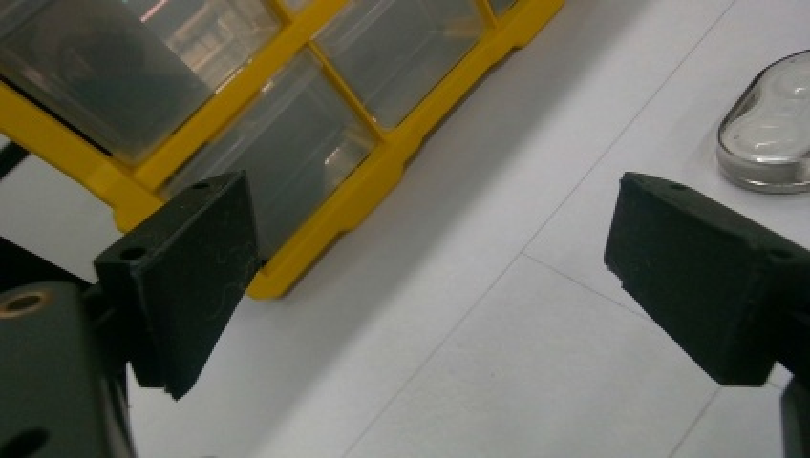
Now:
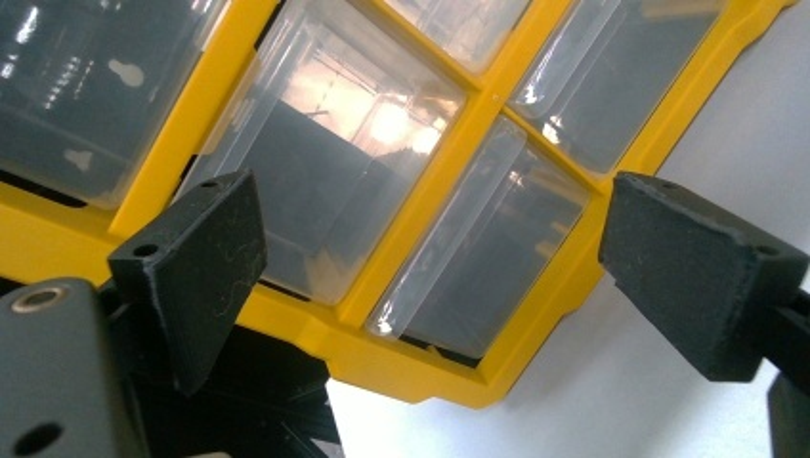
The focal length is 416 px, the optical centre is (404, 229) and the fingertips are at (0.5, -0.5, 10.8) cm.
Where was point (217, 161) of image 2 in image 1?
out of view
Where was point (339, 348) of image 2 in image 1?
[127, 198]
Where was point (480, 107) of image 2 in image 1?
[288, 34]
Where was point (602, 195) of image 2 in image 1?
[386, 144]
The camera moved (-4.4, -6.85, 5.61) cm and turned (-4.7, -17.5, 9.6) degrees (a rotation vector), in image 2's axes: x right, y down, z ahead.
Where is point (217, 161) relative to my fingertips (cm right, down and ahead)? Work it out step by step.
Same point in image 1: out of view, so can't triangulate
Estimated depth ≈ 14.4 cm
Right of the camera = (x - centre x) × depth / focal length = (217 - 404) × 14.4 / 416 = -6.5 cm
Down from the camera = (y - centre y) × depth / focal length = (161 - 229) × 14.4 / 416 = -2.4 cm
From the fingertips = (right, down, depth) - fingertips = (-6.5, -2.4, 14.4) - (0.5, -0.5, 10.8) = (-7.0, -1.9, 3.6) cm
Between the fingers? no
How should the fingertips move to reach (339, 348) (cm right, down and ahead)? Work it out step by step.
Same point in image 1: (127, 198)
Lens distortion: small
With the camera's turn undone = (127, 198) rotated by (4.7, 17.5, -9.6) degrees = (279, 201)
Disparity in y = 201 - 348 = -147 px
Pixels from centre = 201 - 229 = -28 px
Depth = (focal length × move down - pixels from centre × move ahead) / disparity = (416 × (-6.85) - (-28) × 5.61) / (-147) = (-2849.6 - (-157.08)) / (-147) = -2692.52 / (-147) = 18.3 cm
Right of the camera = (x - centre x) × depth / focal length = (339 - 404) × 18.3 / 416 = -2.9 cm
Down from the camera = (y - centre y) × depth / focal length = (348 - 229) × 18.3 / 416 = 5.2 cm
From the fingertips = (right, down, depth) - fingertips = (-2.9, 5.2, 18.3) - (0.5, -0.5, 10.8) = (-3.4, 5.7, 7.5) cm
Between the fingers? no
